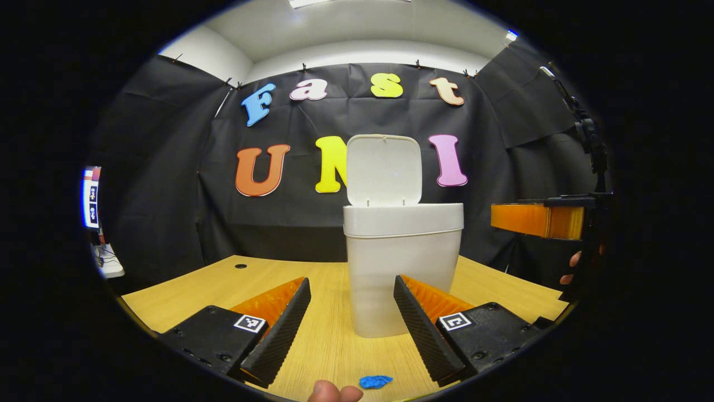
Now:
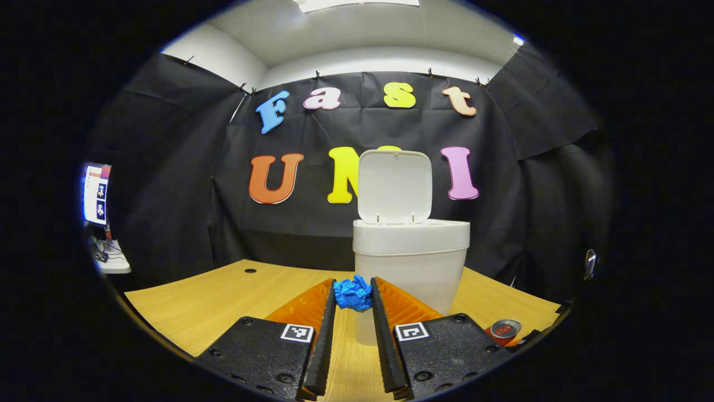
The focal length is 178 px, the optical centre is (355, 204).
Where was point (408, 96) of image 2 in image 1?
[395, 86]
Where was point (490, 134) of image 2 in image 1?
[477, 123]
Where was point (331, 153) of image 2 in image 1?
[318, 142]
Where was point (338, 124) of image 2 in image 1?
[324, 114]
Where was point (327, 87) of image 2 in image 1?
[313, 79]
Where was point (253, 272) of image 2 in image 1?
[243, 267]
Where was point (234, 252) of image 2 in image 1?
[224, 248]
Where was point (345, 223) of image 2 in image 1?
[335, 212]
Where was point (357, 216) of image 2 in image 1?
[346, 203]
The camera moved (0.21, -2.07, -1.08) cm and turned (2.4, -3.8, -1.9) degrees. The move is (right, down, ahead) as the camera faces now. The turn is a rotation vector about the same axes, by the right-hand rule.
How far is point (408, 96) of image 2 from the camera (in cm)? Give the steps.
Match in image 1: (395, 86)
Lens distortion: too large to triangulate
Depth by eye ≈ 81.1 cm
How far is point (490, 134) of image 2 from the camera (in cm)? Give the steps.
Match in image 1: (477, 123)
Lens distortion: too large to triangulate
Depth by eye ≈ 66.3 cm
